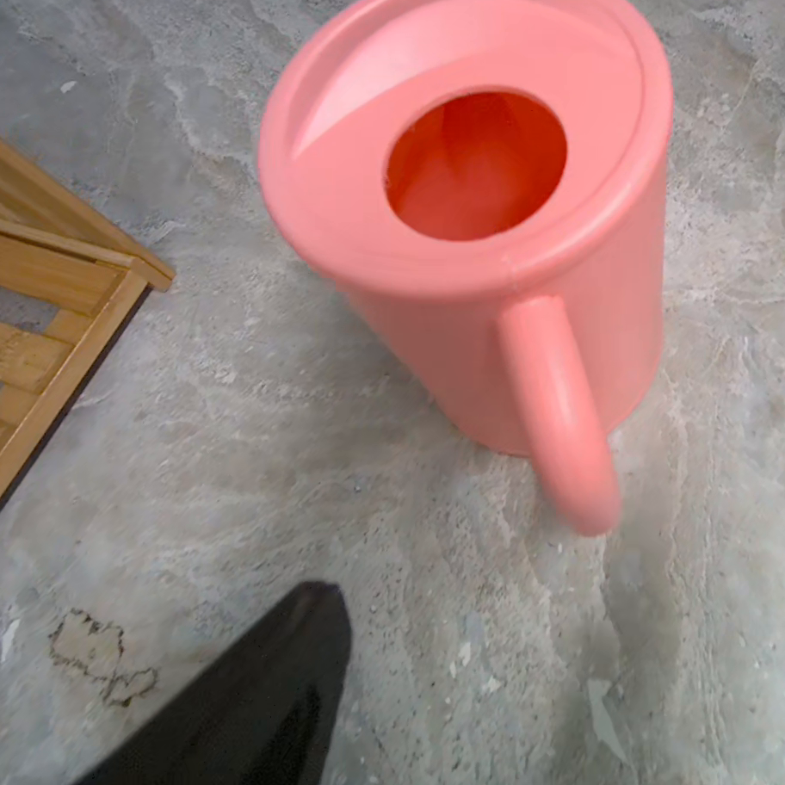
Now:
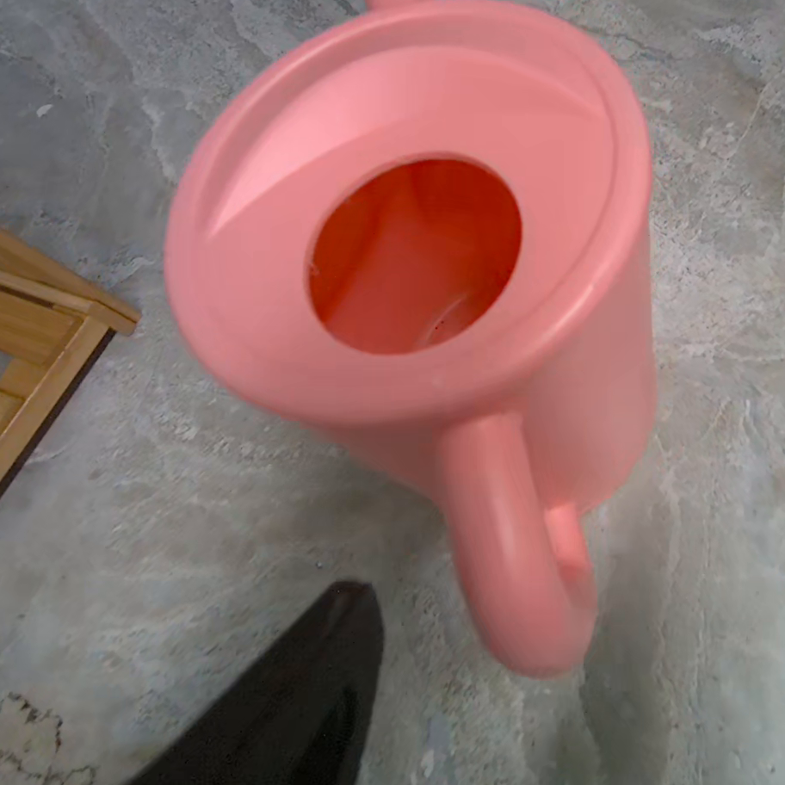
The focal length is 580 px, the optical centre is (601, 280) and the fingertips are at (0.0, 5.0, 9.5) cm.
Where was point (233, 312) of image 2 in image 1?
[324, 212]
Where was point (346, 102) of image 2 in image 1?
[406, 44]
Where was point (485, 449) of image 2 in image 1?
[541, 325]
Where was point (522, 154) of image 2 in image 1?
[564, 86]
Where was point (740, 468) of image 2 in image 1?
[740, 396]
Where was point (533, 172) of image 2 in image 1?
[574, 100]
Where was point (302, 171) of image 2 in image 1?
[375, 100]
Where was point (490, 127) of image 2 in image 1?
[536, 64]
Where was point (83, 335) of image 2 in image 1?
[126, 288]
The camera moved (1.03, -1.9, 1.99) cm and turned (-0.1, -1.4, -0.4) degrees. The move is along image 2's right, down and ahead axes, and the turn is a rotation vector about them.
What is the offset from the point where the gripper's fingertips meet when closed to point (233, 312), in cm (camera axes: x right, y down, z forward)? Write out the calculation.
Match in image 1: (324, 212)
Lens distortion: small
Corrected for the turn = (324, 212) rotated by (0.1, 1.4, 0.4) degrees = (342, 210)
Shift in x = 342 − 233 = 109 px
Pixels from centre = 342 − 601 = -259 px
Depth = (focal length × move right − pixels from centre × move ahead) / shift = (580 × 1.03 − (-259) × 1.99) / 109 = (597.4 − (-515.41)) / 109 = 1112.81 / 109 = 10.2 cm
Right of the camera = (x − centre x) × depth / focal length = (233 − 601) × 10.2 / 580 = -6.5 cm
Down from the camera = (y − centre y) × depth / focal length = (312 − 280) × 10.2 / 580 = 0.6 cm
Offset = (right, down, depth) − fingertips = (-6.5, 0.6, 10.2) − (0.0, 5.0, 9.5) = (-6.5, -4.4, 0.7) cm
Between the fingers? no
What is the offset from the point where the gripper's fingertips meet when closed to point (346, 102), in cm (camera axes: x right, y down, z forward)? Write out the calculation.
Match in image 1: (406, 44)
Lens distortion: small
Corrected for the turn = (406, 44) rotated by (0.1, 1.4, 0.4) degrees = (423, 43)
Shift in x = 423 − 346 = 77 px
Pixels from centre = 423 − 601 = -178 px
Depth = (focal length × move right − pixels from centre × move ahead) / shift = (580 × 1.03 − (-178) × 1.99) / 77 = (597.4 − (-354.22)) / 77 = 951.62 / 77 = 12.4 cm
Right of the camera ≈ -5.4 cm
Down from the camera ≈ -3.6 cm
Offset = (right, down, depth) − fingertips = (-5.4, -3.6, 12.4) − (0.0, 5.0, 9.5) = (-5.4, -8.6, 2.9) cm
Between the fingers? no
